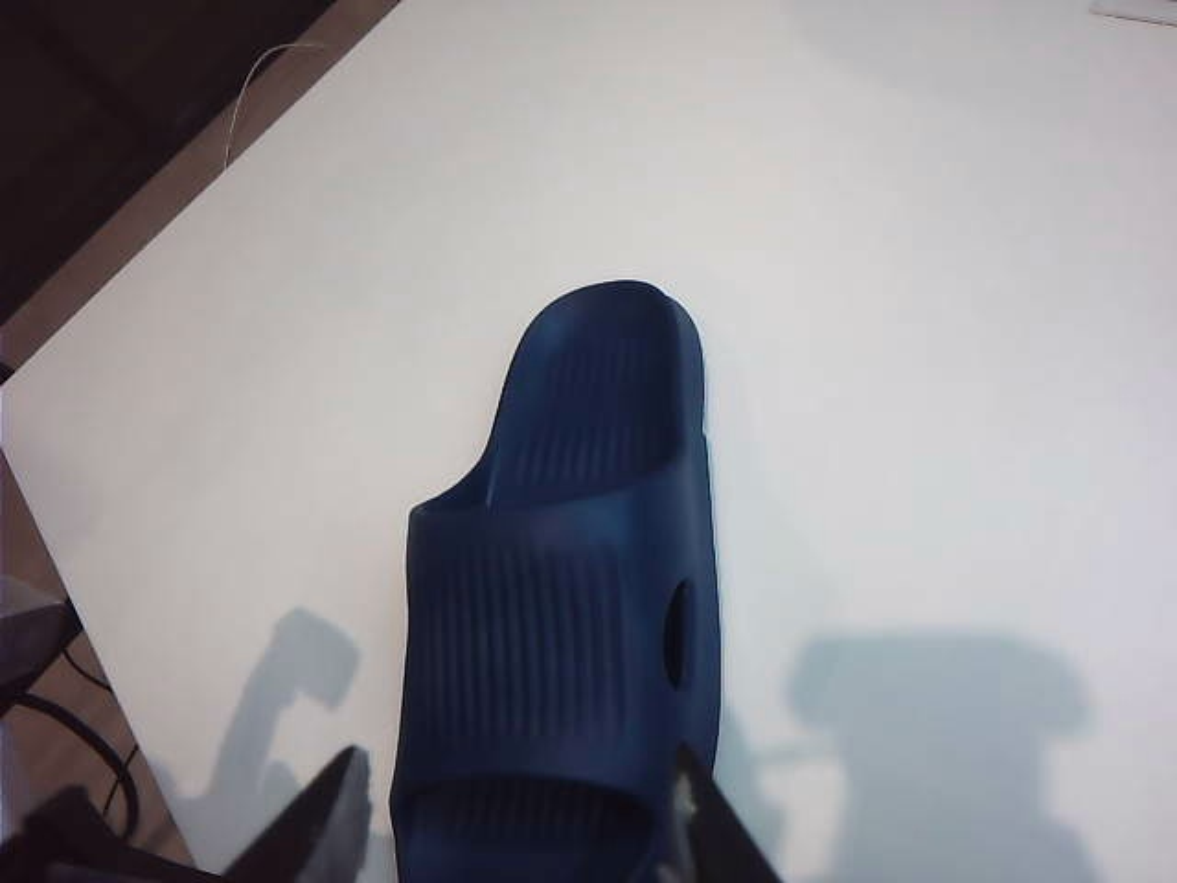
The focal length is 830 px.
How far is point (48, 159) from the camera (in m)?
2.33
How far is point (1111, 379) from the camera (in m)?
0.30
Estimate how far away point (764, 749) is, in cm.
28.5
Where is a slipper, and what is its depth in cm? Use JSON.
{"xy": [561, 666], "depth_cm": 26.4}
